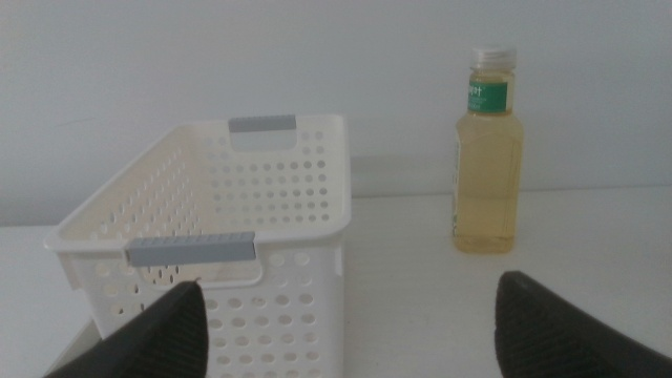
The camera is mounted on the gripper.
Q1. Is the distance from the camera to the point at (434, 344) smaller than the distance from the camera to the point at (217, 209)? Answer yes or no.
A1. yes

Q2. Say the depth of the point at (366, 170).
A2. approximately 63.6 cm

Q3. distance camera the point at (252, 38)
A3. approximately 55.5 cm

